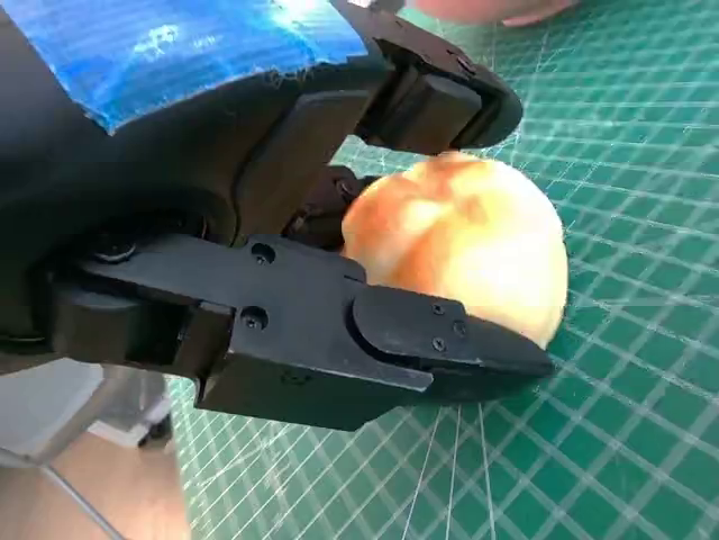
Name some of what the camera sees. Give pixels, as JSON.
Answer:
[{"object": "round bread roll", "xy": [466, 243]}]

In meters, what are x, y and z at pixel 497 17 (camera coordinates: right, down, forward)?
(0.075, -0.138, 0.236)

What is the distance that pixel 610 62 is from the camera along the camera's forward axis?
0.564 feet

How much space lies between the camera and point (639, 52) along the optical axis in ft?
0.542

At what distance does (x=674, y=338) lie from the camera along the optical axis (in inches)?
3.81

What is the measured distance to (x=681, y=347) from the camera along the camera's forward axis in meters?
0.095

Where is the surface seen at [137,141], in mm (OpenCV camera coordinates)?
(-27, -16, 54)

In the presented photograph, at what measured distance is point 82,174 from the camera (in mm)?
52

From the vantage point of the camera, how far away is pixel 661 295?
0.342 ft

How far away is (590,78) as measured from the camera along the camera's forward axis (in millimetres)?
173

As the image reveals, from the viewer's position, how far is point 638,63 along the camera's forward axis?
161mm
